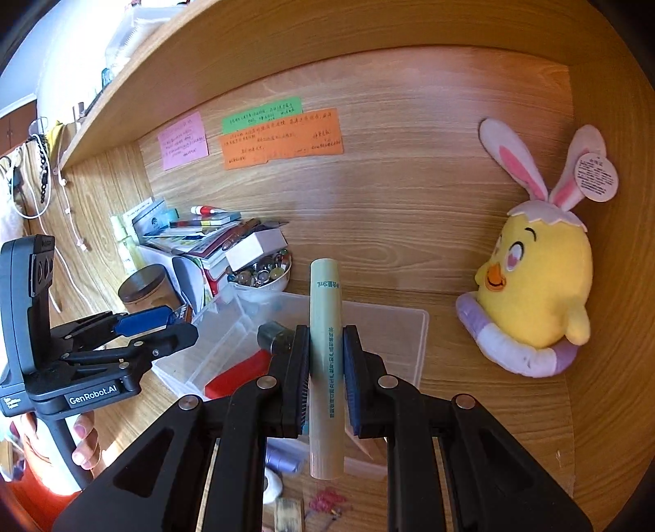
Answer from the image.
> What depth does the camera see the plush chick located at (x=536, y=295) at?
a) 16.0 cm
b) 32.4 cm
a
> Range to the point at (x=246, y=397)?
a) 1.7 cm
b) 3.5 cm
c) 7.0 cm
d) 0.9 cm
c
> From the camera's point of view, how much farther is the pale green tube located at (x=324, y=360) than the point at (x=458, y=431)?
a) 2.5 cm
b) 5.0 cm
b
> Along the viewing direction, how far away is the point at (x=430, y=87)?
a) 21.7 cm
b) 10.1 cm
a
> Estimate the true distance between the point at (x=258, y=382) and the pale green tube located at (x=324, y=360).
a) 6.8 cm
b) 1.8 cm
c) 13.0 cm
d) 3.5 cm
d
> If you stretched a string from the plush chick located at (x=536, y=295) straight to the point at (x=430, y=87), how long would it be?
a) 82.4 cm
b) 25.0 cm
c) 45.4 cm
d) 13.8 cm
b
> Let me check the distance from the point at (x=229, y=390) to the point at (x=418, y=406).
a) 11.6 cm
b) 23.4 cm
b
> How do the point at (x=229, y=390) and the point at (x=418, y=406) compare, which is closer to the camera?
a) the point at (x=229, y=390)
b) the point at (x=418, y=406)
b
